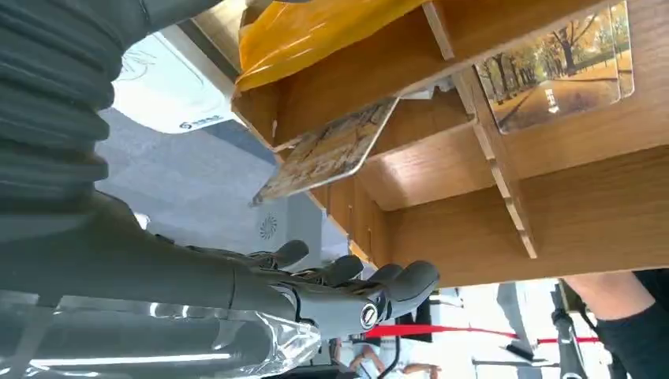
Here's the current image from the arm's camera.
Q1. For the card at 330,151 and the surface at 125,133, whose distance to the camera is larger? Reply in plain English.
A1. Farther: the surface at 125,133

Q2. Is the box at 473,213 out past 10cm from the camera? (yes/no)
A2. yes

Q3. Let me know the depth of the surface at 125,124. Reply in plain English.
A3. About 155.0cm.

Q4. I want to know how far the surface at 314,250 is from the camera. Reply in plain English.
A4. About 133.3cm from the camera.

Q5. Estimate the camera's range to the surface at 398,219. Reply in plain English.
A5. Around 26.0cm.

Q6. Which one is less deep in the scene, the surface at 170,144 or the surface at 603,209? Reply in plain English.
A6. The surface at 603,209 is nearer the lens.

